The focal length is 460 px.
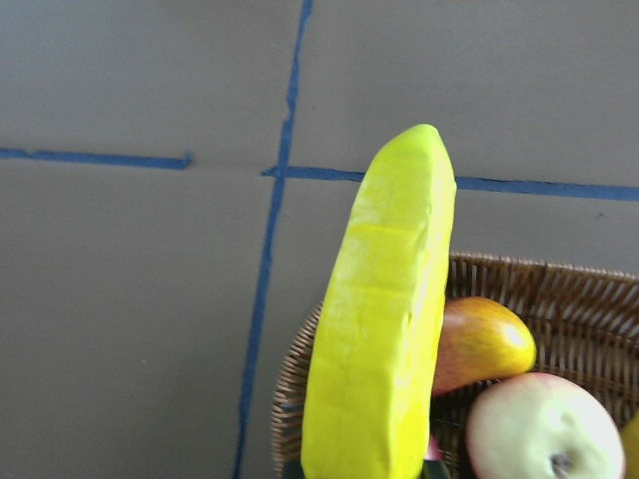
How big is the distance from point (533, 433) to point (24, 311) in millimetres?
429

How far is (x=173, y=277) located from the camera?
39.8cm

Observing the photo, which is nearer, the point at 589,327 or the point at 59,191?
the point at 589,327

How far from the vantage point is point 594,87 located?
346mm

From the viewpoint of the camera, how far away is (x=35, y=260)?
17.07 inches

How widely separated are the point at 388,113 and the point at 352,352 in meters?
0.300

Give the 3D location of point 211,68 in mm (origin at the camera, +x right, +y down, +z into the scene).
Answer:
(-101, -157, 427)

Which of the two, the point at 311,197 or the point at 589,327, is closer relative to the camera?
the point at 589,327

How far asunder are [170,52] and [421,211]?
0.398m

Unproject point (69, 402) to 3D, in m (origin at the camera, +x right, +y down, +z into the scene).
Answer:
(-0.218, 0.143, 0.399)

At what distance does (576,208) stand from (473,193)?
72 millimetres

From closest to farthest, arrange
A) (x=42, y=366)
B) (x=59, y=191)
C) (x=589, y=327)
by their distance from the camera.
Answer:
1. (x=589, y=327)
2. (x=42, y=366)
3. (x=59, y=191)

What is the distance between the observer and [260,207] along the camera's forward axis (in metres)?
0.390

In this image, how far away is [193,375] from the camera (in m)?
0.377

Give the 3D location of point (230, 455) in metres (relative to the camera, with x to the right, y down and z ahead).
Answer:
(-0.070, 0.169, 0.358)

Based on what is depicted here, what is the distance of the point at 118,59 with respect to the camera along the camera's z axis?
0.454 meters

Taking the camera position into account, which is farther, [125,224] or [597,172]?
[125,224]

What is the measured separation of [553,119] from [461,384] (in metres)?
0.211

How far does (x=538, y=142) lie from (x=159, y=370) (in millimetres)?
353

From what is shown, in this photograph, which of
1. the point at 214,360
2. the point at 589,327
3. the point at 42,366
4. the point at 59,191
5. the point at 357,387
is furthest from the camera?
the point at 59,191

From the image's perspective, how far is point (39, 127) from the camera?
0.461m

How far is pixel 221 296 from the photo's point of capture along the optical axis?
384 millimetres

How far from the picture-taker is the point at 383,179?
13.5 cm
